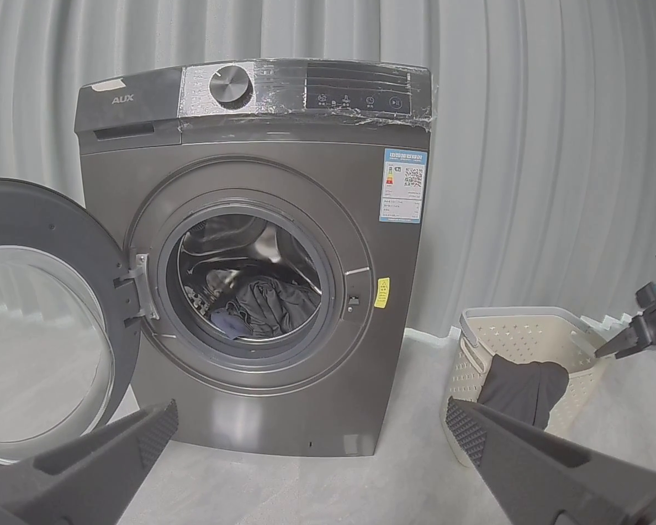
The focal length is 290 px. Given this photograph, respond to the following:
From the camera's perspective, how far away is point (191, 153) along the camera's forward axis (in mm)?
391

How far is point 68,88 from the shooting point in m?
0.72

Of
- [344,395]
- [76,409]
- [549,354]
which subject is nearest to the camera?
[76,409]

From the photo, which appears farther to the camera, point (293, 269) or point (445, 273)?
point (445, 273)

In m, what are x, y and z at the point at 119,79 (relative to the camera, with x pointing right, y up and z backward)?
(-0.331, 0.297, -0.343)

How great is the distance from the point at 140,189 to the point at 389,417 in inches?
33.59

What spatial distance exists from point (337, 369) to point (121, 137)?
0.56 metres

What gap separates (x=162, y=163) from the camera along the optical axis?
0.39 m

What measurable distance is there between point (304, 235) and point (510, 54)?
105.5cm

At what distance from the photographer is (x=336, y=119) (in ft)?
1.25

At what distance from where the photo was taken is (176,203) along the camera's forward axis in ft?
1.40

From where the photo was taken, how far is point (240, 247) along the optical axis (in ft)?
2.46

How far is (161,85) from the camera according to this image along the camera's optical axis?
0.35 meters

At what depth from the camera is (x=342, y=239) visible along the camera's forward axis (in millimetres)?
456

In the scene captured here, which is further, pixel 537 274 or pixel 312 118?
pixel 537 274

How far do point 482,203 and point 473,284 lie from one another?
13.11 inches

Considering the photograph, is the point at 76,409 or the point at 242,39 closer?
the point at 76,409

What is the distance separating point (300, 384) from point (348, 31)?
100.9 centimetres

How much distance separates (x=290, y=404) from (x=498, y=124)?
3.706ft

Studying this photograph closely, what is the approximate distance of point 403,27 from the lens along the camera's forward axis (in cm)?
78.2

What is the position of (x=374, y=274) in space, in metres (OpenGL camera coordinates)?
(0.077, -0.020, -0.471)

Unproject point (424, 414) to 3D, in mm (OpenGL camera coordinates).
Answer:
(299, -462, -799)

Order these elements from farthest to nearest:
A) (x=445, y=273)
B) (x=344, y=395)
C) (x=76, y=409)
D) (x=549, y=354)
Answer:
(x=445, y=273), (x=549, y=354), (x=344, y=395), (x=76, y=409)
